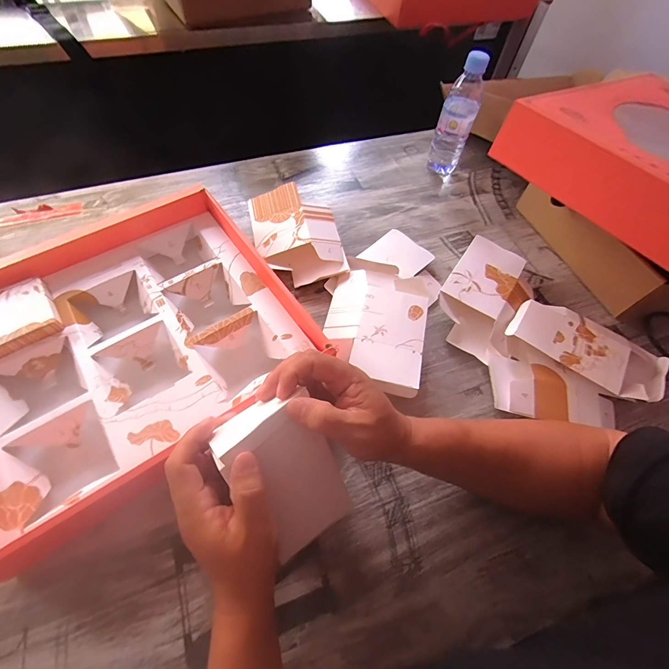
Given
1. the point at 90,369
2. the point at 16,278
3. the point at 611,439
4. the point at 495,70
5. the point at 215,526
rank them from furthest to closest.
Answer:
the point at 495,70
the point at 16,278
the point at 90,369
the point at 611,439
the point at 215,526

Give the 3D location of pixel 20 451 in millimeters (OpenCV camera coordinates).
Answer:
(-322, 119, 353)

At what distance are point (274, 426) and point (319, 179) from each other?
50.9 cm

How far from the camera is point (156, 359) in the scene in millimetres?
427

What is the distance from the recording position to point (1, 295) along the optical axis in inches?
16.48

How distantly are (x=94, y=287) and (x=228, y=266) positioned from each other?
0.17 metres

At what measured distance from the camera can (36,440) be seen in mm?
360

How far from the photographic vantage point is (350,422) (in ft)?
0.90

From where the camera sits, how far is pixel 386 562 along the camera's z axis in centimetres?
34.6

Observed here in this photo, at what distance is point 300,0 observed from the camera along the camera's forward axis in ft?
2.69

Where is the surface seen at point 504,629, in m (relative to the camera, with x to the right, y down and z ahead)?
(0.161, 0.279, 0.326)

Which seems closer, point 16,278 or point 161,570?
point 161,570

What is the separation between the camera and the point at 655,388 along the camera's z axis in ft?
1.43

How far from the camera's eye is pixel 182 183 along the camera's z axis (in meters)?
0.62

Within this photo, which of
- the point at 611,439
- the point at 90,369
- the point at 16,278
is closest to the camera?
the point at 611,439

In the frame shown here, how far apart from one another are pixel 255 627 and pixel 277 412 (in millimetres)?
158

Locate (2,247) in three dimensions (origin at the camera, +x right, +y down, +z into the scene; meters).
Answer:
(-0.511, -0.134, 0.530)

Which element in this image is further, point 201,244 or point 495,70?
point 495,70

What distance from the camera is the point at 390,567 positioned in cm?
34.3

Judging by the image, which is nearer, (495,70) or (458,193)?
(458,193)

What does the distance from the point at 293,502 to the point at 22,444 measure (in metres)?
0.29

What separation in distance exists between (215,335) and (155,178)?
15.10 inches

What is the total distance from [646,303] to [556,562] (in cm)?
40.3
